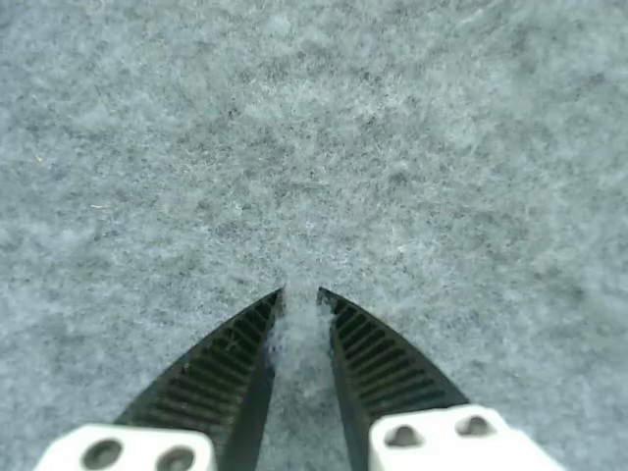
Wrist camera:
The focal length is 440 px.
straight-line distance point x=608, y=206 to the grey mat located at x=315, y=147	8 cm
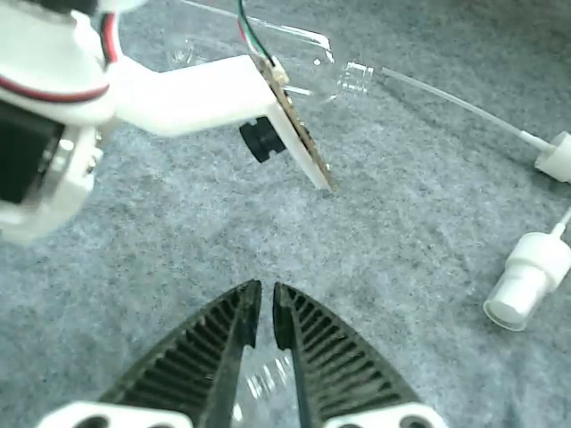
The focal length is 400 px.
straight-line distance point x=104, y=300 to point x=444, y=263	15 cm
